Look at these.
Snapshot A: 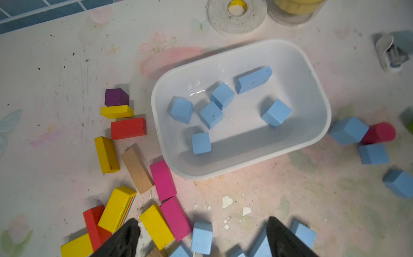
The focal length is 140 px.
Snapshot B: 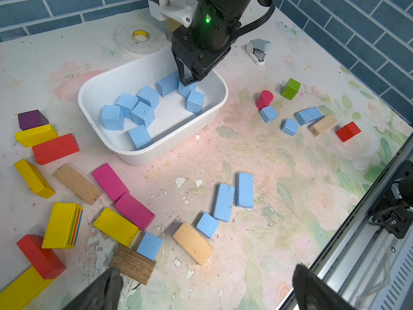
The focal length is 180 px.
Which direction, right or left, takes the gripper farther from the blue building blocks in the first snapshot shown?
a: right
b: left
b
